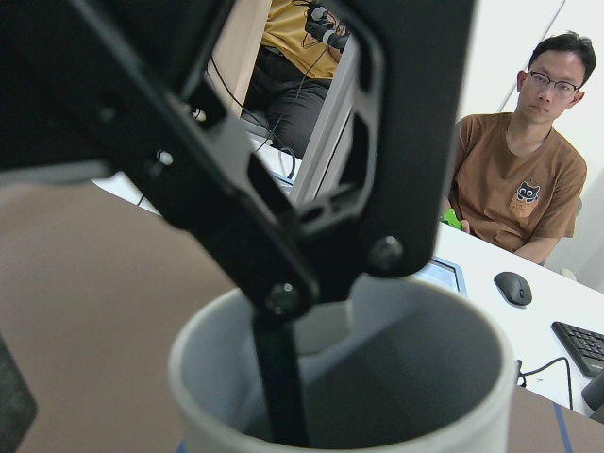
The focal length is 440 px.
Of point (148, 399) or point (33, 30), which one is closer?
point (33, 30)

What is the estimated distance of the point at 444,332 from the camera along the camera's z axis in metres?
0.14

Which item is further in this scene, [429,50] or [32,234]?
[32,234]

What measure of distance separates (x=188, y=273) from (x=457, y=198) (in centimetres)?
122.2

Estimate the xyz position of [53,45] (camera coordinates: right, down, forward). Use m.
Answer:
(-0.039, -0.028, 0.068)

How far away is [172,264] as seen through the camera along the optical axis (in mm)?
554

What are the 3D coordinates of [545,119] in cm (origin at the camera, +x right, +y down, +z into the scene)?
(76.2, -33.3, 137.3)

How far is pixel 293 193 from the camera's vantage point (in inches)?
20.86

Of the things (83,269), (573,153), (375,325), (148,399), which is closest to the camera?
(375,325)

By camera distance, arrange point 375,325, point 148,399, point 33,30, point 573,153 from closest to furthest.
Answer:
point 33,30 → point 375,325 → point 148,399 → point 573,153

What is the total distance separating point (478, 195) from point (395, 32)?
1550 mm

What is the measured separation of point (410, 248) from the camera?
92mm

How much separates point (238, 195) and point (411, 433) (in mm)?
119

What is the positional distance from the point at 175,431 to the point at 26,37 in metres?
0.38

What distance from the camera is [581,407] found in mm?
762

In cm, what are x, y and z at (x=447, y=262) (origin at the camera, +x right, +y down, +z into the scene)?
(32.3, 8.4, 97.5)

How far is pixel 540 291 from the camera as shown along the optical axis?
109.5cm

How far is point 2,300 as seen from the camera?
16.82 inches

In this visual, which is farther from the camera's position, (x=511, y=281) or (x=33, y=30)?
(x=511, y=281)

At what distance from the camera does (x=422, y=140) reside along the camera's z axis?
81mm

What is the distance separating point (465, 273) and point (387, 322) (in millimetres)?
953

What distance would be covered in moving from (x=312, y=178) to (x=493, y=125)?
1199 millimetres

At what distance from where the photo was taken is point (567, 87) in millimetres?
1291
